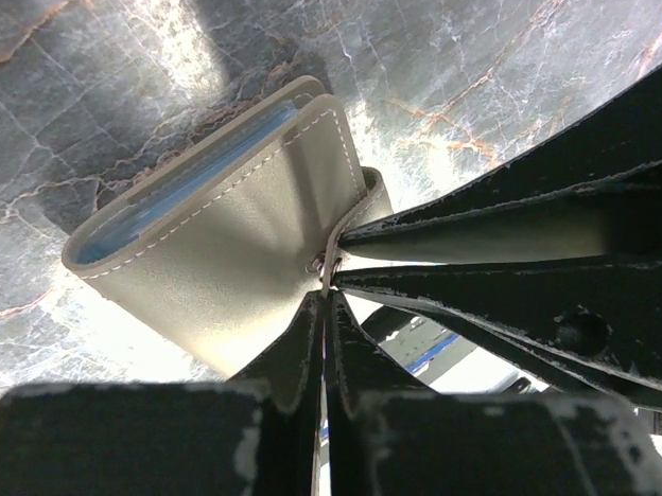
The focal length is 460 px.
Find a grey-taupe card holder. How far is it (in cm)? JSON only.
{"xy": [196, 249], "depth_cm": 11.5}
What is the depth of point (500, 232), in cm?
10.5
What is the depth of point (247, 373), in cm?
8.4
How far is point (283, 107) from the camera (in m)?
0.117
